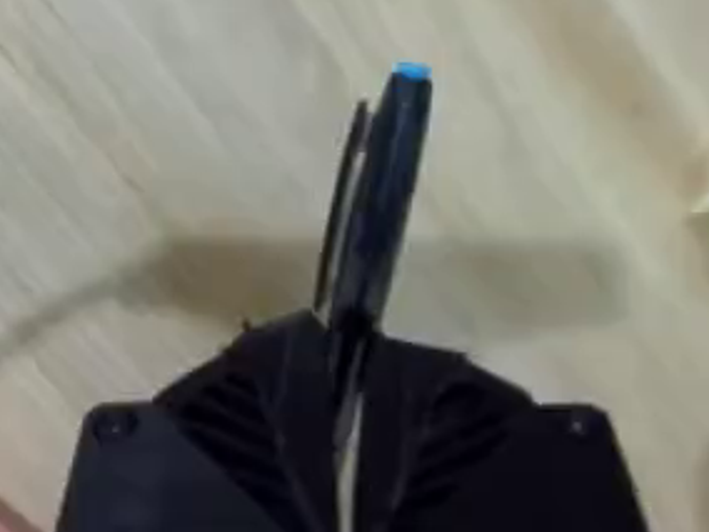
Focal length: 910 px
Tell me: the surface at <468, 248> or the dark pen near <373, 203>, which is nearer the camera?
the dark pen near <373, 203>
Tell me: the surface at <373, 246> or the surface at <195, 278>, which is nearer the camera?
the surface at <373, 246>
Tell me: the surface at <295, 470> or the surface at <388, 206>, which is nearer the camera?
the surface at <295, 470>
